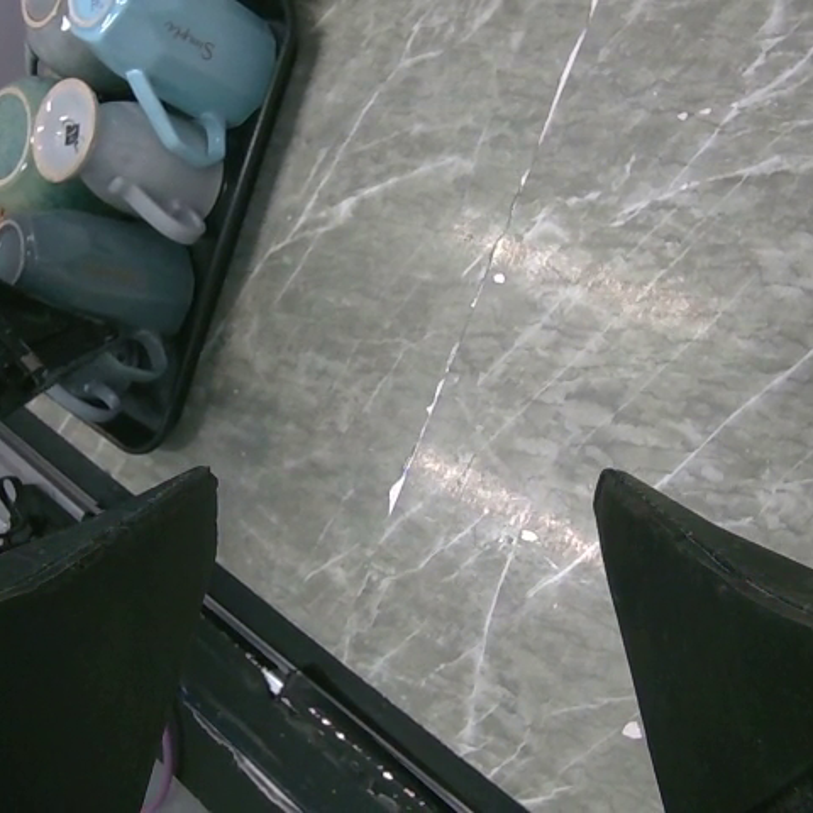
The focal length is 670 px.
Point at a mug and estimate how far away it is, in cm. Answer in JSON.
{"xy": [102, 144], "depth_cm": 41.5}
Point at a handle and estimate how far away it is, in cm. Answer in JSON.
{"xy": [182, 224], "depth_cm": 45.2}
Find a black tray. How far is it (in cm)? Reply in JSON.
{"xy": [151, 414], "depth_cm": 50.9}
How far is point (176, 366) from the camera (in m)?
0.49
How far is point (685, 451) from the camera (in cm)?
32.1
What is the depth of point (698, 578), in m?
0.09
